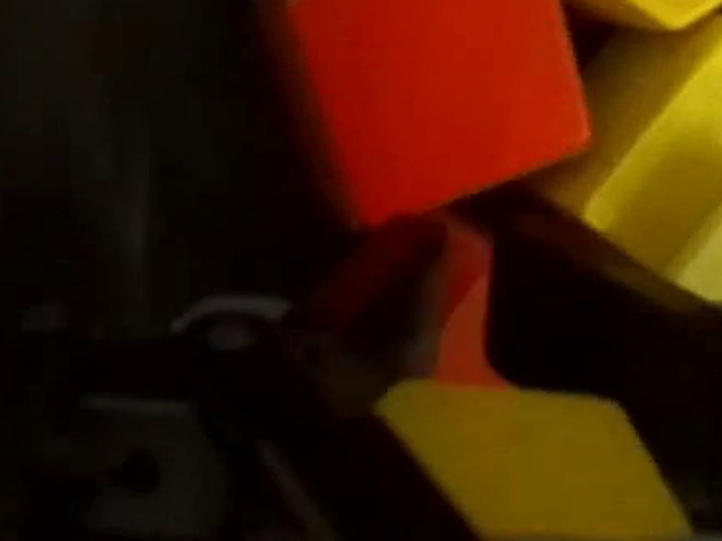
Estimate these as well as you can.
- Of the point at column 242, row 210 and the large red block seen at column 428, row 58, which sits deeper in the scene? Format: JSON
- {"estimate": "point at column 242, row 210"}
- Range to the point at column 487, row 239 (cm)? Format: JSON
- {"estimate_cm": 17.0}
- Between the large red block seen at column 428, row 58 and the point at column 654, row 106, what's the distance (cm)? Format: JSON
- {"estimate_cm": 3.5}
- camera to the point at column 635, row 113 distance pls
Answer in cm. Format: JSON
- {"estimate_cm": 17.5}
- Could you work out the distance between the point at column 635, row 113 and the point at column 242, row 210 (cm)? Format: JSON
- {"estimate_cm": 6.0}
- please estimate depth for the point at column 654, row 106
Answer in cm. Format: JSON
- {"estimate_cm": 17.2}
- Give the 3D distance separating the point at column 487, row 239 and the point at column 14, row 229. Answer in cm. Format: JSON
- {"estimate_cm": 6.4}
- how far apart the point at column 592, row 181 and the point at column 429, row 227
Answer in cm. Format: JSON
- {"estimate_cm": 3.1}
